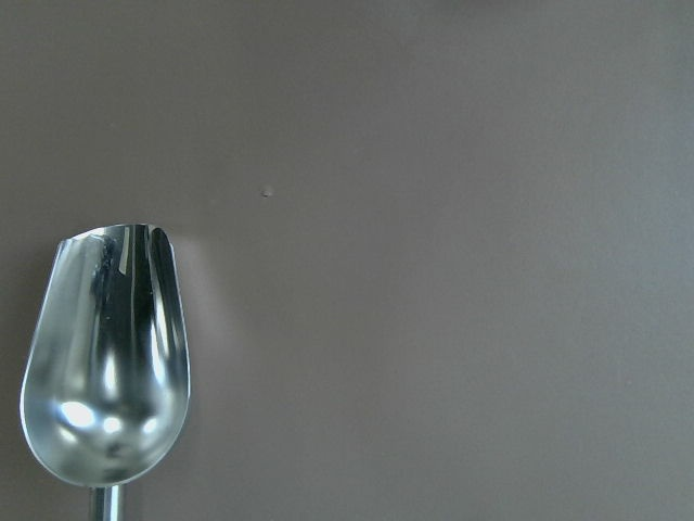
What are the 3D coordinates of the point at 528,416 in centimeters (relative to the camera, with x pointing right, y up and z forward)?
(11.1, -9.7, 30.9)

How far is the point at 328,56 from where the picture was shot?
312 millimetres

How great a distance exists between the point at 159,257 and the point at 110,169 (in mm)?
68

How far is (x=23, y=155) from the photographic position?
32.6cm

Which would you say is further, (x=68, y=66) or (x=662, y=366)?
(x=68, y=66)

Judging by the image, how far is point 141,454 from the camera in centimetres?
31.0

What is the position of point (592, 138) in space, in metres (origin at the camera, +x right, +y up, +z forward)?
(0.148, 0.073, 0.303)

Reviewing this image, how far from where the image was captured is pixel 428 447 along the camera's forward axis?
313 millimetres

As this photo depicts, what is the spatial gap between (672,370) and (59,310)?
1.233ft

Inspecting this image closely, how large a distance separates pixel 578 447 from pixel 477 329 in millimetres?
95

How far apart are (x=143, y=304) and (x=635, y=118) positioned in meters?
0.320

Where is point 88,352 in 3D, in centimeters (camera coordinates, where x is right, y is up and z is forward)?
(-15.8, -5.7, 30.4)

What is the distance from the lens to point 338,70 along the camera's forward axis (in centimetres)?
31.2

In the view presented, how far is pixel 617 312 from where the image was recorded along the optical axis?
0.998 feet

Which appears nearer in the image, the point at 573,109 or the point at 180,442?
the point at 573,109

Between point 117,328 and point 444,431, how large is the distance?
0.691 ft

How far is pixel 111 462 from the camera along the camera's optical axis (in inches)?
12.05

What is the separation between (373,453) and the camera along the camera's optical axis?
0.315m

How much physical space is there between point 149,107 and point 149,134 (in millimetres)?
17

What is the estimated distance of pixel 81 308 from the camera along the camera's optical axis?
306 millimetres
